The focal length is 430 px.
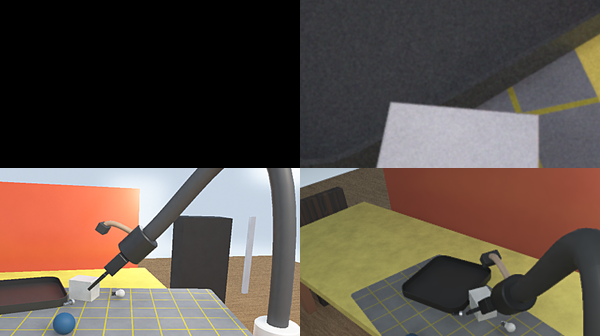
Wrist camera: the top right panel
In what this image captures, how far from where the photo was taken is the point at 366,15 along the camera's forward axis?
9.27 inches

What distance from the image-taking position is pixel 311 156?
189 millimetres

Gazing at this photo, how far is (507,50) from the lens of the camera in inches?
8.68

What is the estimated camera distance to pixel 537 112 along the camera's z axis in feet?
0.667

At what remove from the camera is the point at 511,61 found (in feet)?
0.639
